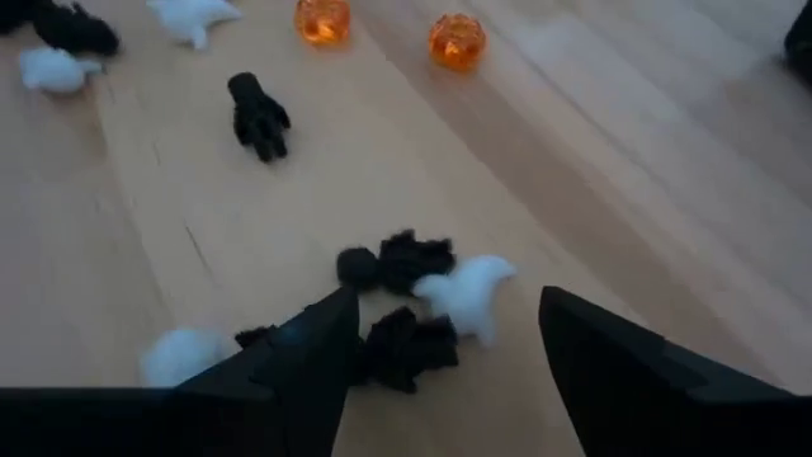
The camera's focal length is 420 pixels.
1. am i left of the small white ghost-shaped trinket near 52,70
No.
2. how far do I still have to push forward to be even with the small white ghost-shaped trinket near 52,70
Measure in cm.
Roughly 6.2 cm.
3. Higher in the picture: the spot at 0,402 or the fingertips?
The fingertips.
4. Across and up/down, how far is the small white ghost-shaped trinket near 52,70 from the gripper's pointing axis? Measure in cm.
Left by 13.9 cm; up by 5.8 cm.
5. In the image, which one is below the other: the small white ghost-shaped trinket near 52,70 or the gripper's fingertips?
The gripper's fingertips.
